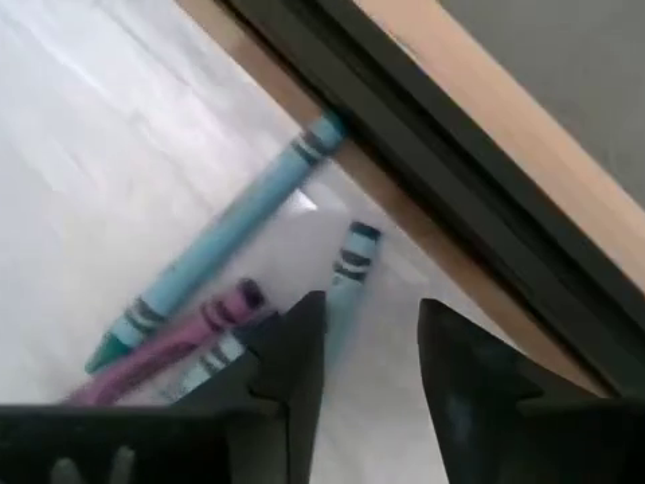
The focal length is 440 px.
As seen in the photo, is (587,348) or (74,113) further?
(74,113)

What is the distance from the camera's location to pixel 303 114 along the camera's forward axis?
0.124 metres

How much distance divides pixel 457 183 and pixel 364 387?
0.062 m

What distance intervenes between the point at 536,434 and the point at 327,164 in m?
0.086

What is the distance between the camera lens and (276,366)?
0.068m

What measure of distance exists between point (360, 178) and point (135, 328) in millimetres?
73

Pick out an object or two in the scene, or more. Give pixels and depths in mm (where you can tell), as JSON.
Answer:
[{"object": "long blue crayon", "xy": [226, 227], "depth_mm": 118}, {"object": "short blue crayon", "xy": [351, 256]}]

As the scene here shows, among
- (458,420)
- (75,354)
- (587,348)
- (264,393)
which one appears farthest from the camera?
(75,354)

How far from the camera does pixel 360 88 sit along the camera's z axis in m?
0.113

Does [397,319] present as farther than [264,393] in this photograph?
Yes

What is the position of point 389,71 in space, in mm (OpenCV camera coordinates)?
(17, -43, 110)

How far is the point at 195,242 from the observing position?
0.118 meters

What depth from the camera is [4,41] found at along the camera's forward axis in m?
0.135

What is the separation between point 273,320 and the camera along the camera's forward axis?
11.7 centimetres

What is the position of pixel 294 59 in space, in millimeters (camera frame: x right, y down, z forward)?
(-7, -49, 118)

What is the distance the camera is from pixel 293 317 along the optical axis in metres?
0.089

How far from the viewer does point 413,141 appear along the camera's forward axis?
109 millimetres
